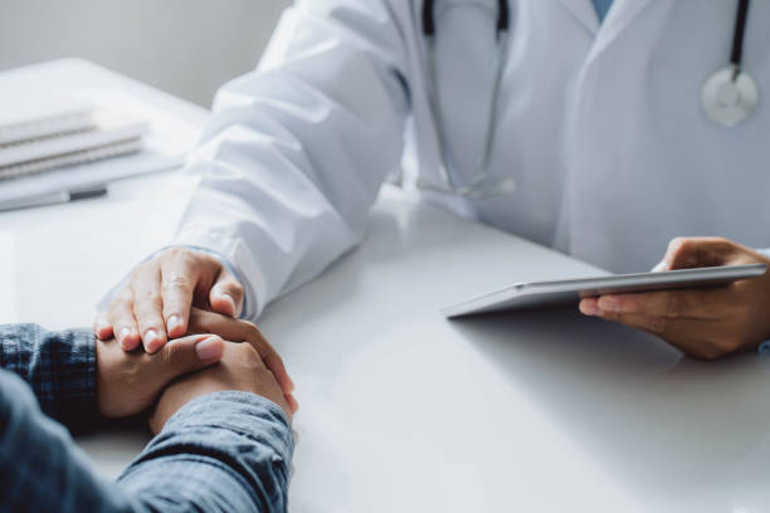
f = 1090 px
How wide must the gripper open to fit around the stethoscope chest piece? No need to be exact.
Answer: 5 centimetres
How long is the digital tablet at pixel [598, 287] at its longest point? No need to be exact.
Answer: 22 centimetres
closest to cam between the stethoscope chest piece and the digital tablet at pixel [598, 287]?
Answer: The digital tablet
